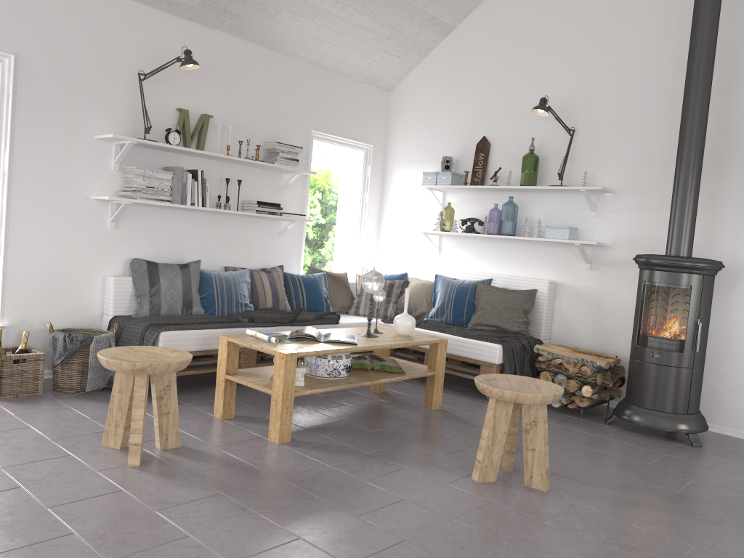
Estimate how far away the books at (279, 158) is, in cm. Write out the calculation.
Endpoints: (265, 158), (298, 159)
Actual size ≈ 28.8 cm
Size in the image = √((298 - 265)² + (159 - 158)²) = 33 px
Focal length ≈ 640 px
Distance = focal length × actual size / size in the image = 640 × 28.8 / 33 = 558.5 cm
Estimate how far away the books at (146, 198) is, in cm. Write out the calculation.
Endpoints: (123, 195), (171, 200)
Actual size ≈ 34.6 cm
Size in the image = √((171 - 123)² + (200 - 195)²) = 48 px
Distance = focal length × actual size / size in the image = 640 × 34.6 / 48 = 461.3 cm
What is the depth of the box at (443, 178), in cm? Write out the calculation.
Endpoints: (422, 178), (465, 178)
Actual size ≈ 39.4 cm
Size in the image = 465 - 422 = 43 px
Distance = focal length × actual size / size in the image = 640 × 39.4 / 43 = 586.4 cm
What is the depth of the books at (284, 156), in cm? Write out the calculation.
Endpoints: (267, 154), (298, 156)
Actual size ≈ 26.8 cm
Size in the image = √((298 - 267)² + (156 - 154)²) = 31 px
Distance = focal length × actual size / size in the image = 640 × 26.8 / 31 = 553.3 cm
